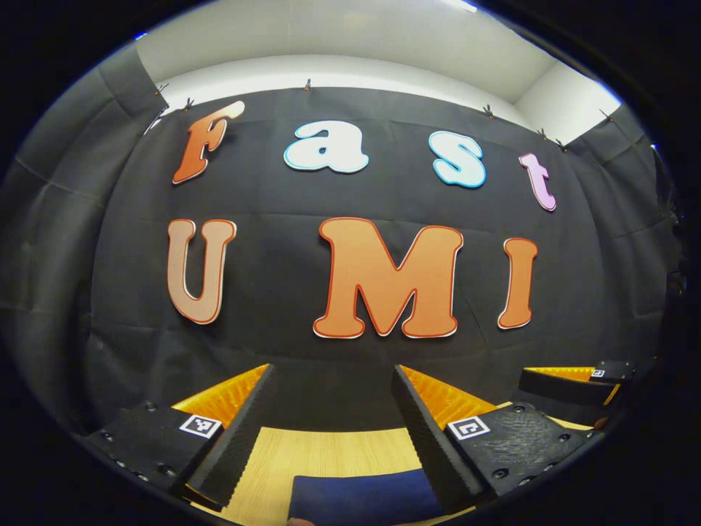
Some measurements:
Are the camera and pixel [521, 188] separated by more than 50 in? No.
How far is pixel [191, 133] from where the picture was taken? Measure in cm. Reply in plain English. The z-distance from the camera to pixel [191, 133] is 56.8 cm.
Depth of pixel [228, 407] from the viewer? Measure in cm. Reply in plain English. Pixel [228, 407] has a depth from the camera of 7.9 cm.
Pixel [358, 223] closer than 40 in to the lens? Yes.
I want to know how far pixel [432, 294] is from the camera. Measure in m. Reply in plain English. Looking through the camera, pixel [432, 294] is about 0.553 m away.
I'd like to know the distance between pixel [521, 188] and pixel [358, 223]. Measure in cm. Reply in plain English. The real-world distance between pixel [521, 188] and pixel [358, 223] is approximately 59.4 cm.
